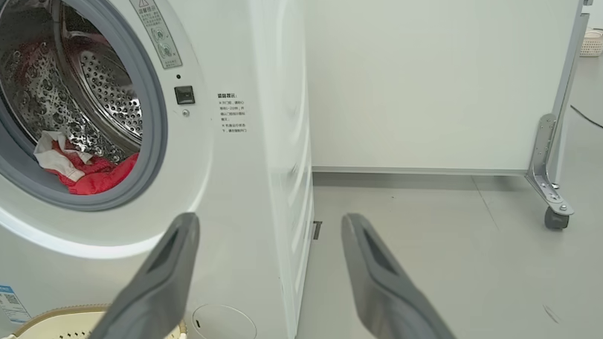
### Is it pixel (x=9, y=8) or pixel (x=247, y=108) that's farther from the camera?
pixel (x=9, y=8)

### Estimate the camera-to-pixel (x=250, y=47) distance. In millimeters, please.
391 millimetres

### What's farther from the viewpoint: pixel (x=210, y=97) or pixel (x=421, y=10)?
pixel (x=421, y=10)

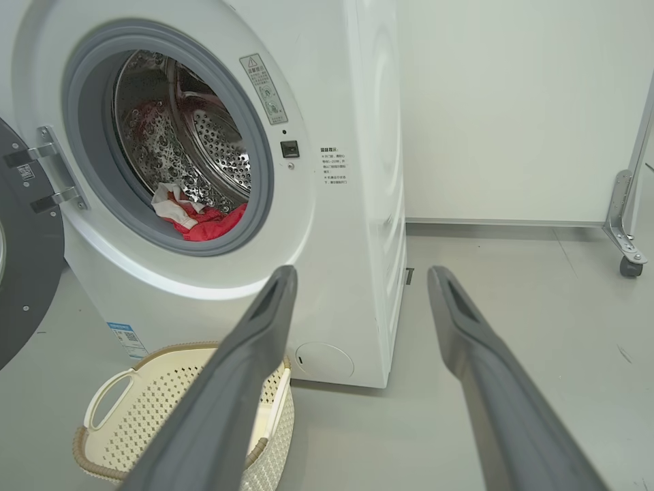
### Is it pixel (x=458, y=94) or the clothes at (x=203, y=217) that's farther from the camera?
pixel (x=458, y=94)

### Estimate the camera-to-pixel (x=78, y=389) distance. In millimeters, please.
770 millimetres

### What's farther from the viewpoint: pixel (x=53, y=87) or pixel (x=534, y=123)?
pixel (x=534, y=123)

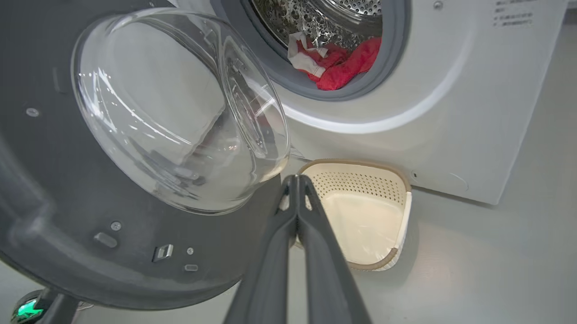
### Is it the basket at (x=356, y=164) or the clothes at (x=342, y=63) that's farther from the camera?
the basket

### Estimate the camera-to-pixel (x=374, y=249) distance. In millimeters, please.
540 millimetres

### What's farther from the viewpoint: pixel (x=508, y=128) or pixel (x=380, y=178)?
pixel (x=380, y=178)

